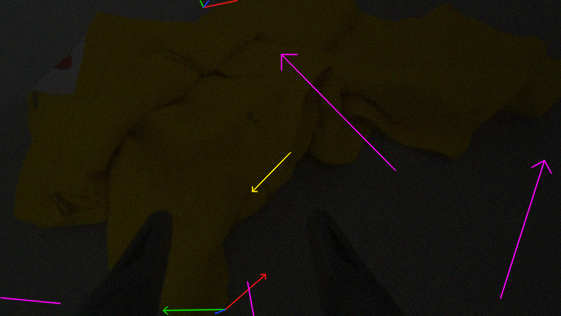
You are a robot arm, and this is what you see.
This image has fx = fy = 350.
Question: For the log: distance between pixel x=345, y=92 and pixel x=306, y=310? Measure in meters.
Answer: 0.133

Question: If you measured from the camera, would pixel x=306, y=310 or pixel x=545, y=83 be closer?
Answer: pixel x=306, y=310

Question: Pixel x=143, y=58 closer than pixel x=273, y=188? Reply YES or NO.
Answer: NO

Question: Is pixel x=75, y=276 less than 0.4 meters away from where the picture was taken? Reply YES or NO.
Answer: YES

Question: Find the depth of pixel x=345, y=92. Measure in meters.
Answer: 0.223

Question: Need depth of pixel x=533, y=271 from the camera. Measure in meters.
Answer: 0.176

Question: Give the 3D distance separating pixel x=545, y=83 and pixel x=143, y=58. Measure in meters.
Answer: 0.283

